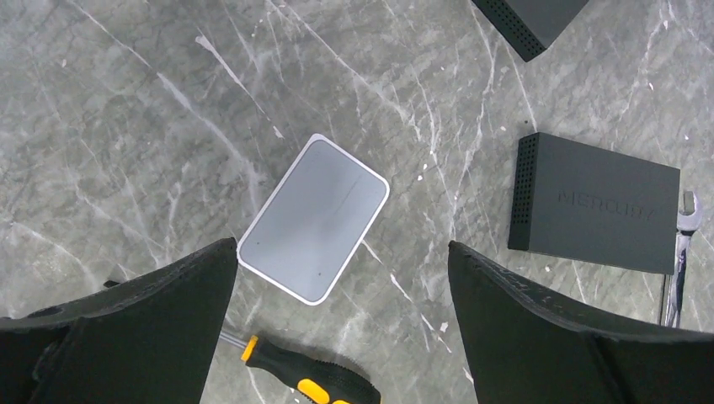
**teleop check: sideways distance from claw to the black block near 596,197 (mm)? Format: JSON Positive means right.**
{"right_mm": 211}

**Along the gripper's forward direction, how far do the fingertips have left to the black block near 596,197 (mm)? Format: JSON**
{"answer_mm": 121}

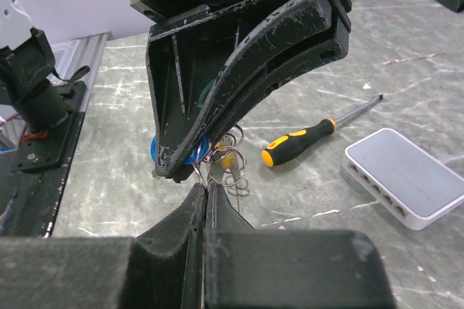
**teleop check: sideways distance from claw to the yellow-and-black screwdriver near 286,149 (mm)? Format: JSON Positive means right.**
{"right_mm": 79}

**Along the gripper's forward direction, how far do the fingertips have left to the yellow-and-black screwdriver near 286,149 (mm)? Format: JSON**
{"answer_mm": 129}

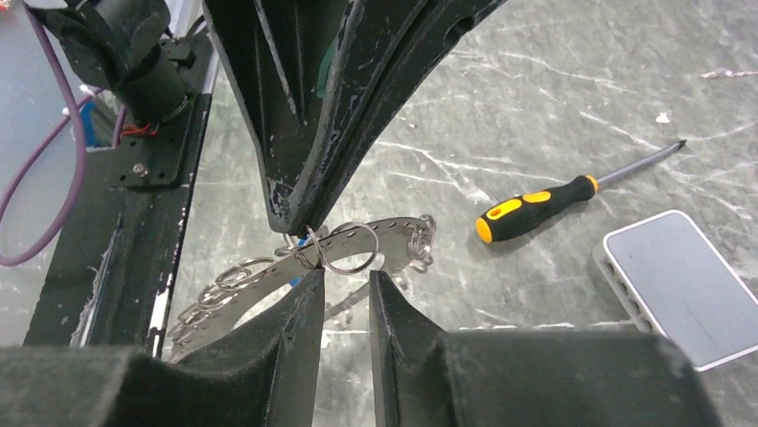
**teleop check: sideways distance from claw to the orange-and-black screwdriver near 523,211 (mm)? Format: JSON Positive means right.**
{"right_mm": 127}

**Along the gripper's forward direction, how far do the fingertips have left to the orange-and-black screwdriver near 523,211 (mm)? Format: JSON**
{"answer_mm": 131}

